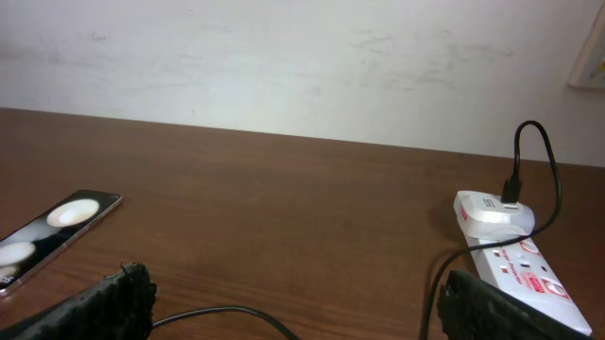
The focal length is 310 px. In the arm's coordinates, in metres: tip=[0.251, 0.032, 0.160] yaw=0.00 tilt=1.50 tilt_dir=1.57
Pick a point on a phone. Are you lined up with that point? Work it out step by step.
Phone: pixel (32, 246)
Spot straight below the gripper: below the image
Error right in the image ≈ -0.295 m
Error up in the image ≈ 0.185 m
Image right, in the arm's axes = (cos(yaw), sin(yaw)) = (cos(0.00), sin(0.00)) = (1.000, 0.000)
Image up, in the arm's axes = (-sin(yaw), cos(yaw)) = (0.000, 1.000)
Move = error right × image right + error up × image up = -0.295 × (1.000, 0.000) + 0.185 × (0.000, 1.000) = (-0.295, 0.185) m
Target = tip + move = (0.251, 0.032) + (-0.295, 0.185) = (-0.044, 0.217) m
Distance to move = √((-0.295)² + 0.185²) = 0.348 m
Lined up (within 0.02 m)? 0.348 ≥ 0.02, so no
